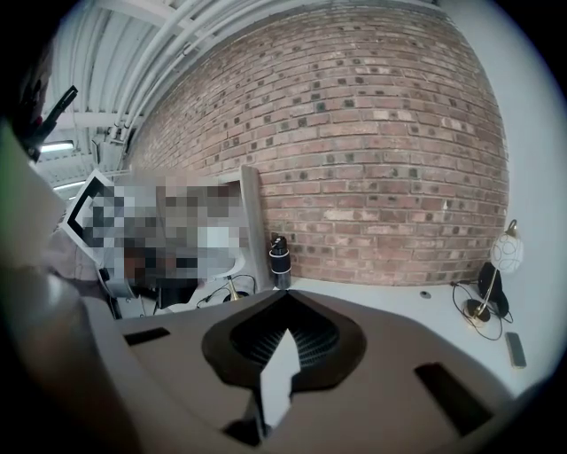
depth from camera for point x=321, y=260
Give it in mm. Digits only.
636
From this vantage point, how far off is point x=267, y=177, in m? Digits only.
0.623
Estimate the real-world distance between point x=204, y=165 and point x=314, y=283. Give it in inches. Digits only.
38.6
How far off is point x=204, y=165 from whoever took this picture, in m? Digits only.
0.764
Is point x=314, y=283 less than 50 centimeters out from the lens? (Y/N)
N
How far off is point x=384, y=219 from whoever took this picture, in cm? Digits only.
48.5
